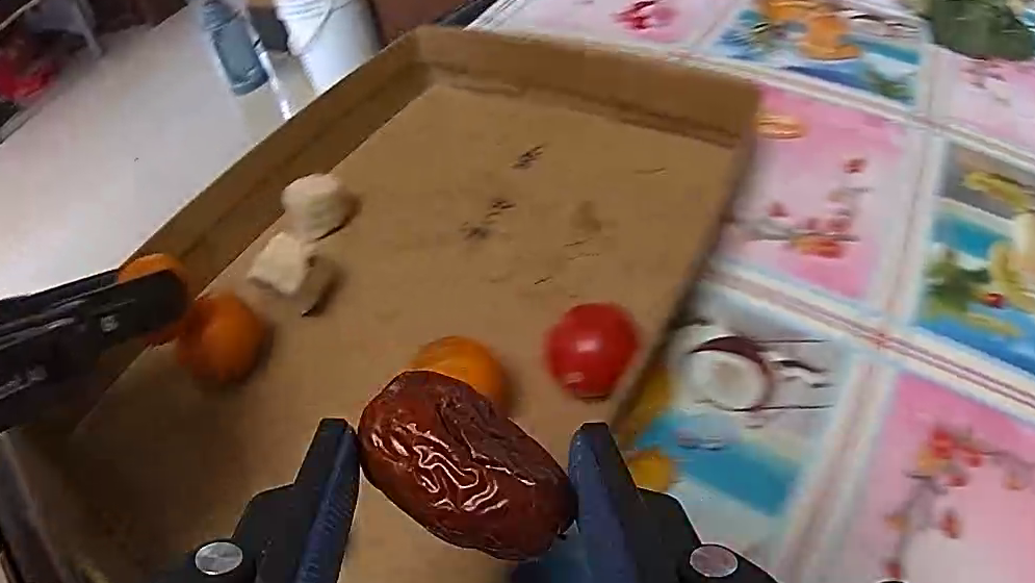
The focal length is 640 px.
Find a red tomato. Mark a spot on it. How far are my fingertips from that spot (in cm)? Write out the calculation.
Where the fingertips would meet: pixel (464, 445), depth ~ 12.9 cm
Red tomato: pixel (592, 343), depth ~ 19.4 cm
Ahead = object depth - fingertip depth = 19.4 - 12.9 = 6.5 cm
Right of the fingertips ~ 4.0 cm
Down from the fingertips ~ -1.4 cm
Distance = sqrt(ahead**2 + right**2 + down**2) = sqrt(6.5**2 + 4.0**2 + (-1.4)**2) = 7.8 cm
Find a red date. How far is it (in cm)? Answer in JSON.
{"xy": [442, 451], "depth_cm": 11.0}
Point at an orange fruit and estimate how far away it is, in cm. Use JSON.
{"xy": [222, 338], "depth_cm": 23.0}
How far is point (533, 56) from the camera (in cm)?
32.2
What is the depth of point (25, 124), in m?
2.80
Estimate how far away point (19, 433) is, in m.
0.21
